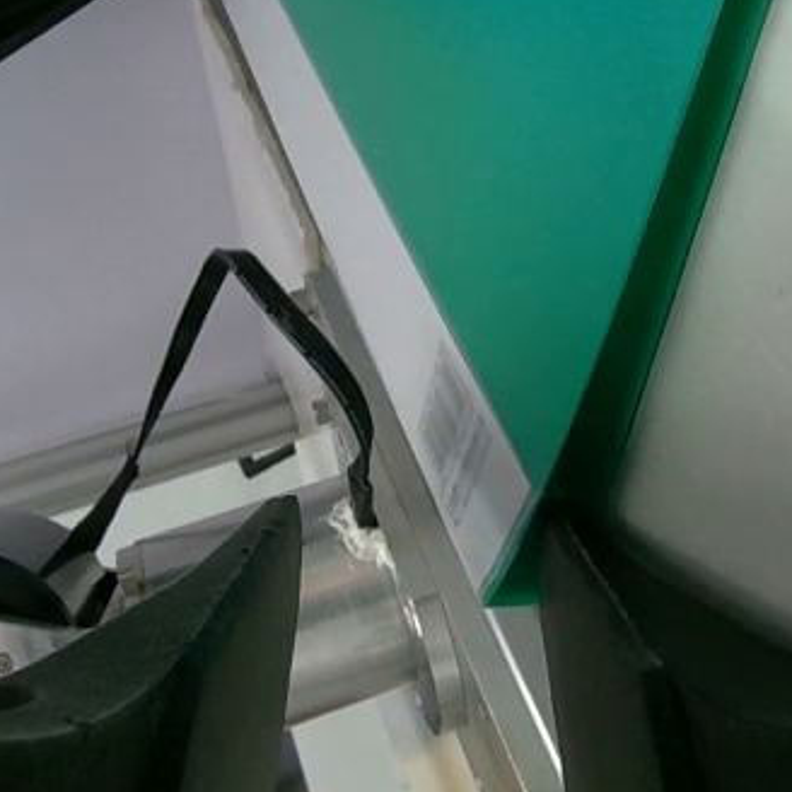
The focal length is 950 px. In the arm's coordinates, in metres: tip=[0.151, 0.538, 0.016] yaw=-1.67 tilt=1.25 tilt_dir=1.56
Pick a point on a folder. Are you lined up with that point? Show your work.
Folder: at (525, 61)
Going straight down, the gripper lands at: (495, 502)
Offset right in the picture ~ -0.015 m (as if seen from straight overhead; perspective puts the point's pixel right of the landing spot)
Offset up in the picture ~ 0.069 m
Picture right, in the arm's axes = (cos(yaw), sin(yaw)) = (cos(-1.67), sin(-1.67)) = (-0.099, -0.995)
Picture up, in the arm's axes = (-sin(yaw), cos(yaw)) = (0.995, -0.099)
Move = offset right * picture right + offset up * picture up = -0.015 * (-0.099, -0.995) + 0.069 * (0.995, -0.099) = (0.070, 0.008) m
Goal = tip + move = (0.151, 0.538) + (0.070, 0.008) = (0.221, 0.546) m
Length of the move = sqrt(0.070**2 + 0.008**2) = 0.070 m
Lined up (within 0.02 m)? 0.070 >= 0.02, so no
